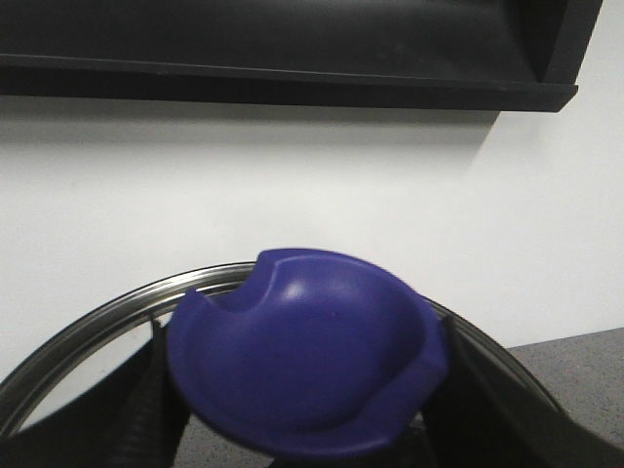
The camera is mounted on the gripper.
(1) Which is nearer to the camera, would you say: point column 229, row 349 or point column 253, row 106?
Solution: point column 229, row 349
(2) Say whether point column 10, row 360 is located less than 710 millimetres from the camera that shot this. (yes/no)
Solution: yes
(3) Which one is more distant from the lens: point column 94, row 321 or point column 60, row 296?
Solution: point column 60, row 296
